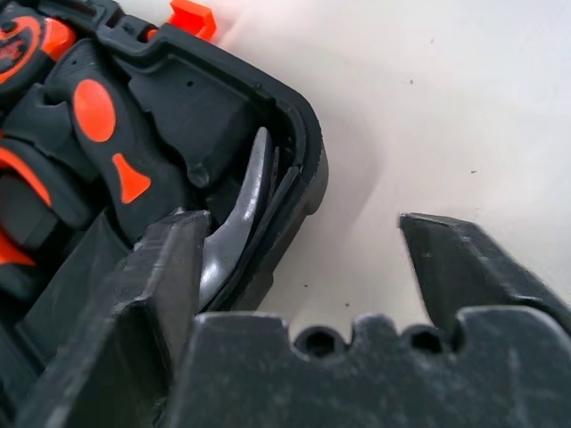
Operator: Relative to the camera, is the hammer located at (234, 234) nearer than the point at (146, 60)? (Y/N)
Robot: Y
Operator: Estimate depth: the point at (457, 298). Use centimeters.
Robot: 7.6 cm from the camera.
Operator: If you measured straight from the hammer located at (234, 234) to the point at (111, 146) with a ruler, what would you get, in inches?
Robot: About 2.8 in, straight-line.
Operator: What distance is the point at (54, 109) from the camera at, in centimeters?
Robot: 16.5 cm or so.
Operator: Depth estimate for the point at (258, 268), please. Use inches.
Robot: The point at (258, 268) sits about 4.4 in away.
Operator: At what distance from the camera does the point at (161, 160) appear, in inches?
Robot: 5.4 in or so.
